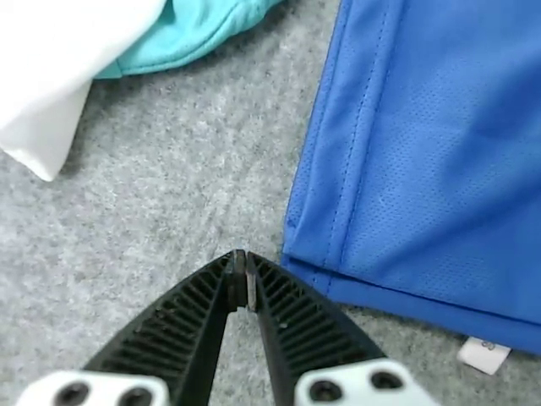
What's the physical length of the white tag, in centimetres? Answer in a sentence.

It measures roughly 1.5 centimeters.

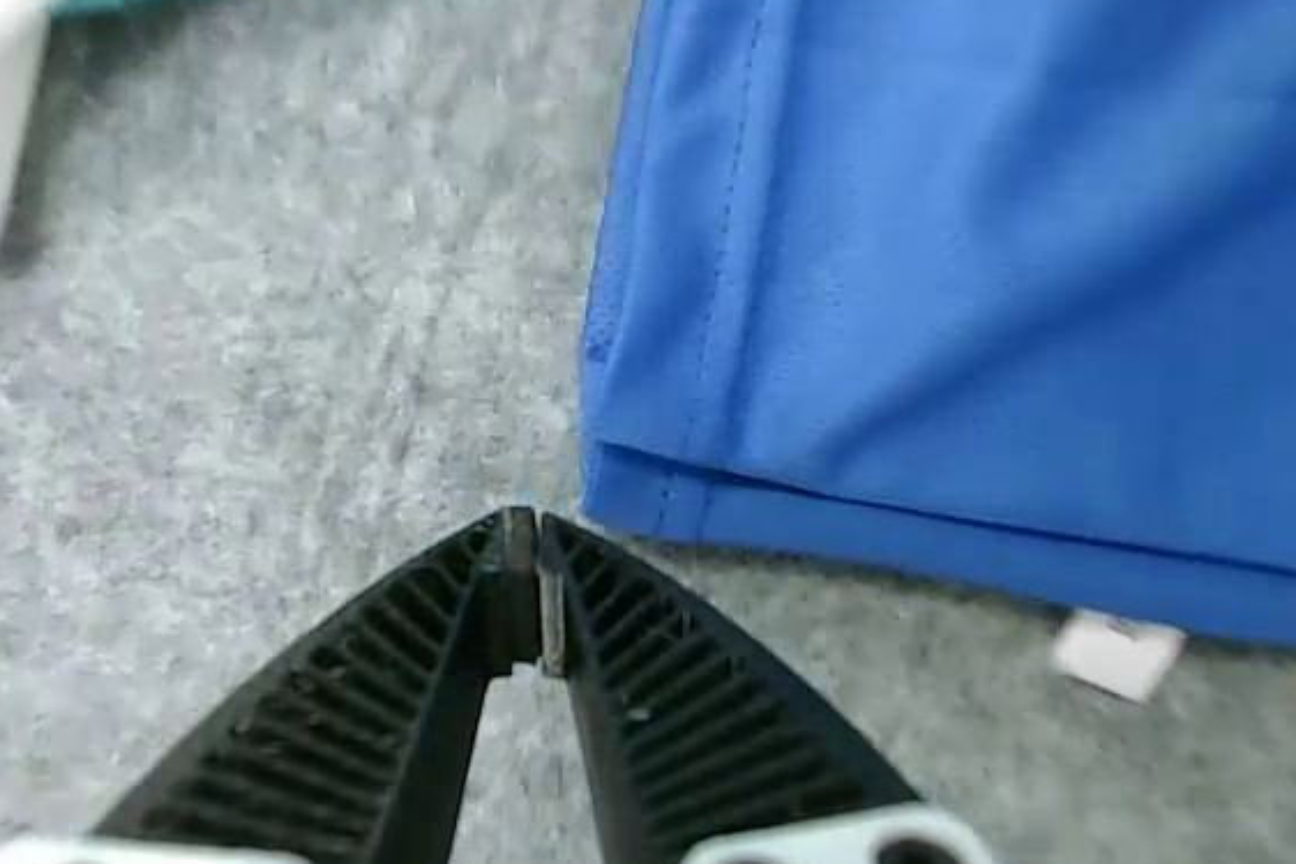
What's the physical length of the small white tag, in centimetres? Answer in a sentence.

It measures roughly 1.6 centimeters.

